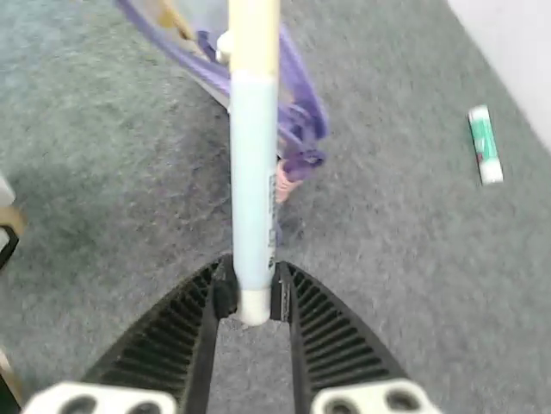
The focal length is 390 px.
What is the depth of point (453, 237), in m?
0.389
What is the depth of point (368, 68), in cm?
41.9
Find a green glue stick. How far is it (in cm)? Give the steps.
Position in the image: (491, 170)
Opposite edges: (476, 107), (493, 182)
Size in the image = √((493 - 476)² + (182 - 107)²) = 77 px
Actual size ≈ 8.5 cm
Depth = focal length × actual size / size in the image = 390 × 8.5 / 77 = 43.1 cm
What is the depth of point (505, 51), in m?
0.440
